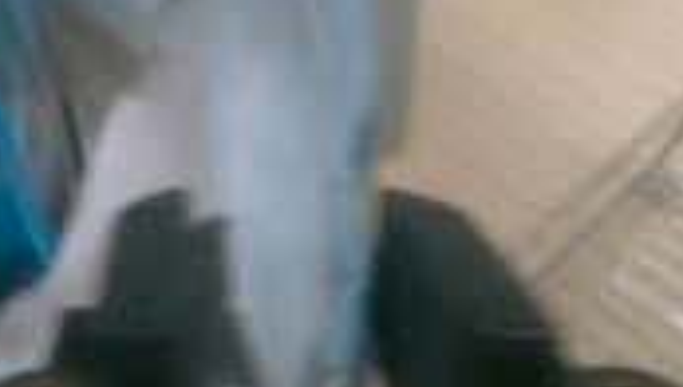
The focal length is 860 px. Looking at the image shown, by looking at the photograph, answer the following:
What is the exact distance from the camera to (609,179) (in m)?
0.309

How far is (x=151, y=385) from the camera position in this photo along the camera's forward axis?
74 mm

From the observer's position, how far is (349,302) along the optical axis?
0.099 m

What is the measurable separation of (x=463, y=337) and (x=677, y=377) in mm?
217

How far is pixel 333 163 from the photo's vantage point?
0.361 feet

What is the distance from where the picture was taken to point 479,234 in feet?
0.313

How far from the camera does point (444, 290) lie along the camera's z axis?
0.083m

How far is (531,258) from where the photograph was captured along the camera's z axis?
0.286 meters

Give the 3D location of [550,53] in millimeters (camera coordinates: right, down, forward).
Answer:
(77, -53, 339)

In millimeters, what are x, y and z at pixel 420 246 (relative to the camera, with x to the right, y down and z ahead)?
(8, 6, 91)

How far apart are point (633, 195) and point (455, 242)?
0.229m

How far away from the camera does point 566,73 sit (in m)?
0.334

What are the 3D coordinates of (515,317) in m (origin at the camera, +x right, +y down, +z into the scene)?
(0.015, 0.011, 0.079)

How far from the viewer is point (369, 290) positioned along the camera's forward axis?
0.100 metres

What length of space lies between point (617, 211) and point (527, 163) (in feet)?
0.107
